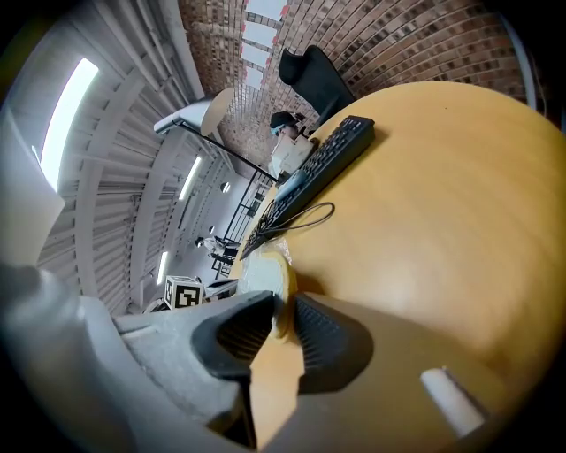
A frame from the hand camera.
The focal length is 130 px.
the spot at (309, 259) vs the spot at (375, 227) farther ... The spot at (309, 259)
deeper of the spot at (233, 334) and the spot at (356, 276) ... The spot at (356, 276)
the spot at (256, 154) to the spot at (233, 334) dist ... 423.5 centimetres
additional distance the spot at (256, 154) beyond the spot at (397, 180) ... 352.1 centimetres
